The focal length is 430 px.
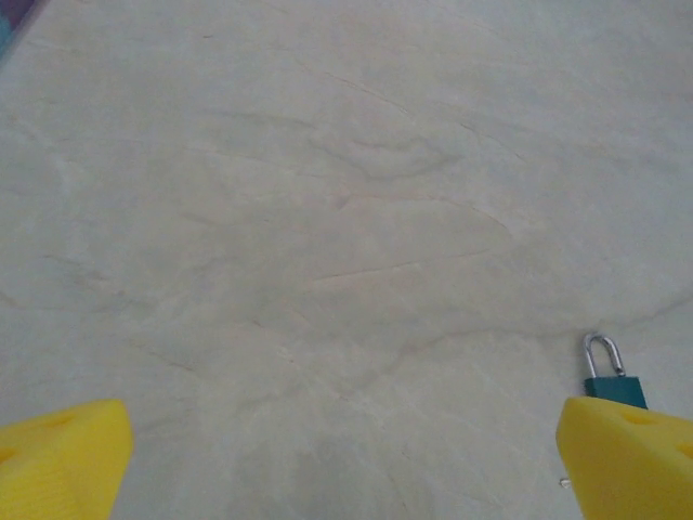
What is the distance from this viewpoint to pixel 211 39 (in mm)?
321

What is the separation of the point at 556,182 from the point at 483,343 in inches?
4.80

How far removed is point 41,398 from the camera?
0.21 meters

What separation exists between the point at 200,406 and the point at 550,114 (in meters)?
0.29

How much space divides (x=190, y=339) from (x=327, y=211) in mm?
106

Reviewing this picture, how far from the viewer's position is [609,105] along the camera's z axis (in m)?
0.30

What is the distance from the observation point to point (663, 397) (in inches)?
8.45

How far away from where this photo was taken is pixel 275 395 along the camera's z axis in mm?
211

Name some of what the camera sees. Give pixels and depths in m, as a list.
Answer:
- padlock (614, 377): 0.211 m

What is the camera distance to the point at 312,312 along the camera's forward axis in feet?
0.75

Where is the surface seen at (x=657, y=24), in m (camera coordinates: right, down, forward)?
(0.255, -0.190, 0.339)

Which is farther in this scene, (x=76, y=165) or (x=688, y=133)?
(x=688, y=133)

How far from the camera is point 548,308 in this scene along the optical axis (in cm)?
23.4

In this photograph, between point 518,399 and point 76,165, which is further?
point 76,165

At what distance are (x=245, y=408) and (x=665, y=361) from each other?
220 millimetres

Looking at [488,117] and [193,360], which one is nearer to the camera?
[193,360]

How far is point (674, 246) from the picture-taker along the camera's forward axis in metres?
0.25

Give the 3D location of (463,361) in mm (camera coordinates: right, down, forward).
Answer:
(64, 52, 220)
